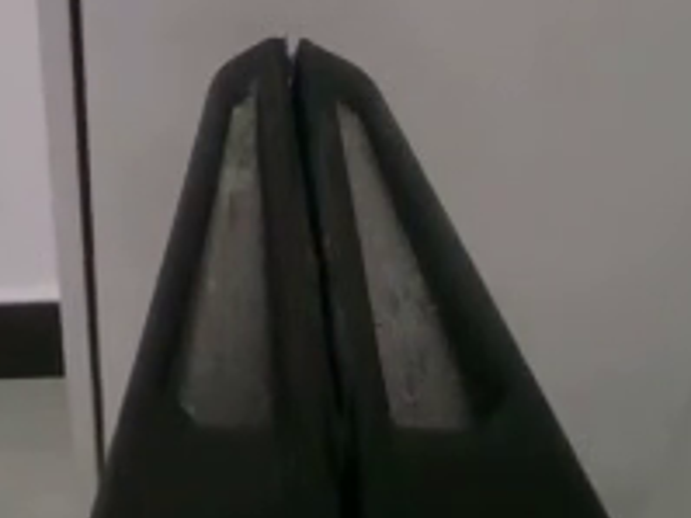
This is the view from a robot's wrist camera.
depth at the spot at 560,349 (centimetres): 41.1
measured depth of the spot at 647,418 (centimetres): 45.2
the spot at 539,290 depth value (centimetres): 38.6
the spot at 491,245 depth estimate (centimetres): 36.5
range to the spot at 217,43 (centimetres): 28.6
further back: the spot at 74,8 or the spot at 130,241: spot at 130,241
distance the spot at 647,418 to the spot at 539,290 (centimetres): 9.5
